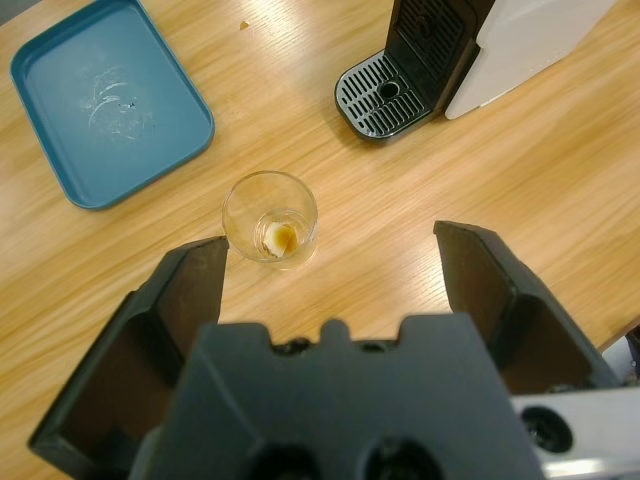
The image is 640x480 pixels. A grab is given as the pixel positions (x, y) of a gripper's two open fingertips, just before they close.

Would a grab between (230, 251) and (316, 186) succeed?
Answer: Yes

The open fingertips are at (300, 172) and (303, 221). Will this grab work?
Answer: No

